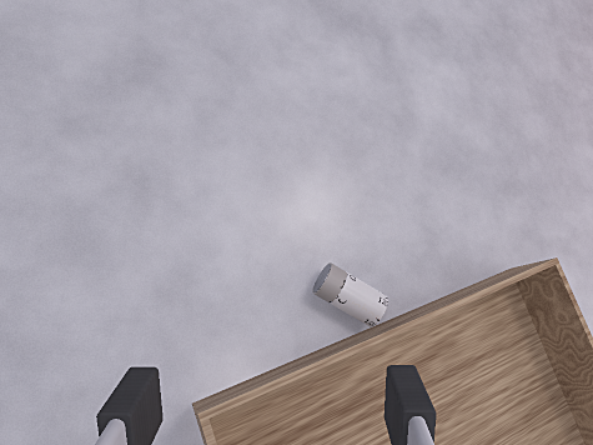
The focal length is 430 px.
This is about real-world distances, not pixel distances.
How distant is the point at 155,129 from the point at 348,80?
17.3cm

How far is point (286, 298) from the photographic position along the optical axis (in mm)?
317

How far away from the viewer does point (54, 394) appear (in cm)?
26.1

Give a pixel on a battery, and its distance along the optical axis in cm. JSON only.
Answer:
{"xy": [350, 295], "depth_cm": 30.4}

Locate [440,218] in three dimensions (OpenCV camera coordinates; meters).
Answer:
(0.126, -0.004, 0.375)

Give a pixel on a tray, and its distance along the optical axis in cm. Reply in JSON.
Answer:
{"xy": [494, 420], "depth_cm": 33.5}

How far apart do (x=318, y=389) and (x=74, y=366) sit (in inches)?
6.20

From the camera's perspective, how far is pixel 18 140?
293 mm

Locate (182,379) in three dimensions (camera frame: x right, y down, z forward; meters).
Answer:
(-0.073, 0.101, 0.283)

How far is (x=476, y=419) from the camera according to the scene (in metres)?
0.33

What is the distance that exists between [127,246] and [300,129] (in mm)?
162

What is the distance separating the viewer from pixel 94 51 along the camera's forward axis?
324 millimetres

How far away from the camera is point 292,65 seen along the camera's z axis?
372 mm

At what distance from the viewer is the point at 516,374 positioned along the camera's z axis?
352 mm

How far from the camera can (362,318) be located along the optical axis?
31.0cm
